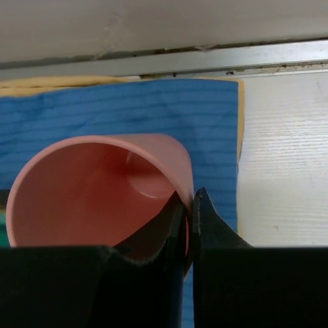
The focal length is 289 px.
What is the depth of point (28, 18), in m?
0.242
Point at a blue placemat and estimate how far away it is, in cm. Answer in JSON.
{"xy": [114, 110], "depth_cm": 28.0}
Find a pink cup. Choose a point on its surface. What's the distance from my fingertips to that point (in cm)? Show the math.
Where the fingertips would meet: at (192, 192), depth: about 14.9 cm
Pink cup: at (92, 190), depth: about 17.2 cm
Forward = object depth - fingertip depth = 17.2 - 14.9 = 2.3 cm
Right of the fingertips: about -6.0 cm
Down from the fingertips: about 0.1 cm
Total distance = sqrt(forward^2 + right^2 + down^2) = sqrt(2.3^2 + (-6.0)^2 + 0.1^2) = 6.4 cm
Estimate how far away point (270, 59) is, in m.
0.282
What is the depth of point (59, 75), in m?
0.315
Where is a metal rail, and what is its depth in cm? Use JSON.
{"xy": [273, 51], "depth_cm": 28.2}
